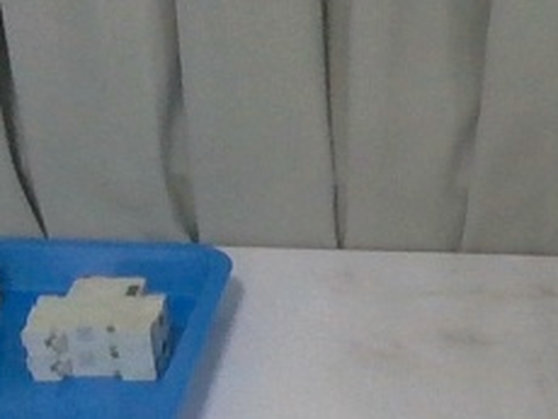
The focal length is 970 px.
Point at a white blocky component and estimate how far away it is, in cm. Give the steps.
Location: (100, 333)
Opposite edges: (25, 328), (166, 328)
Size in the image = 166 - 25 = 141 px
Actual size ~ 8.2 cm
Distance = focal length * actual size / size in the image = 970 * 8.2 / 141 = 56.4 cm
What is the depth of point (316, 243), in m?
0.73
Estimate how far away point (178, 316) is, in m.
0.65
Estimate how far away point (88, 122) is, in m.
0.67
